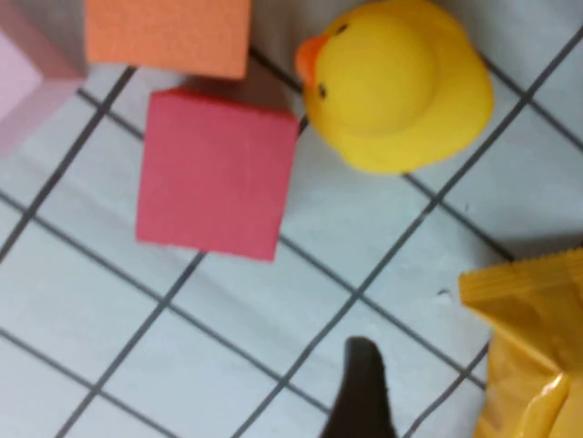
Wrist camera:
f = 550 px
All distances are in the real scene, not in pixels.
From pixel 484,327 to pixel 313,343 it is 60 mm.
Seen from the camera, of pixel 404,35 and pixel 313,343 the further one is pixel 313,343.
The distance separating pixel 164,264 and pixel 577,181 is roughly 139 mm.
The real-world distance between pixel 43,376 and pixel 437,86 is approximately 156 mm.
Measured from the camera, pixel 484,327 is 195 mm away.
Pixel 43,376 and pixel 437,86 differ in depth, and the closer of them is pixel 437,86.
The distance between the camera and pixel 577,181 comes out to 185 mm.
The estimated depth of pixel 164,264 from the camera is 182 mm.
